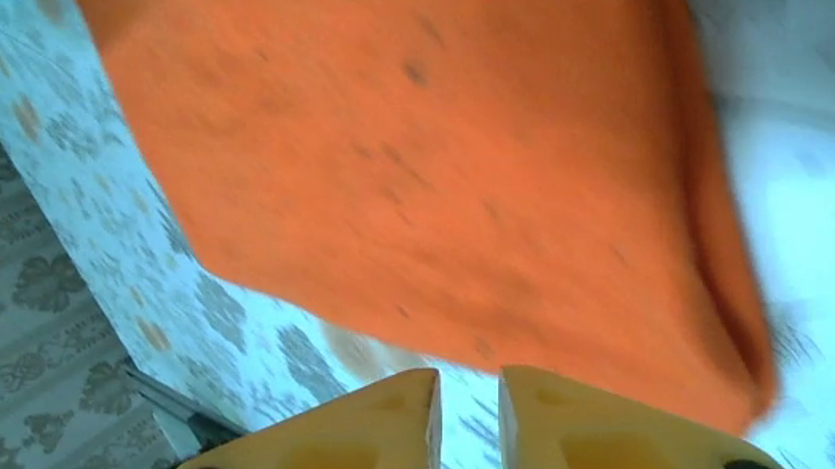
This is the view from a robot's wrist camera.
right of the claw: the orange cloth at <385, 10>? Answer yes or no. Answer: No
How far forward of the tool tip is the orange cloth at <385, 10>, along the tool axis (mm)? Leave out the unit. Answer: 78
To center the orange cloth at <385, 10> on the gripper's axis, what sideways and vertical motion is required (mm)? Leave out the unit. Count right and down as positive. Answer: -19, -41
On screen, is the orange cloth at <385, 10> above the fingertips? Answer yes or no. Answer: Yes
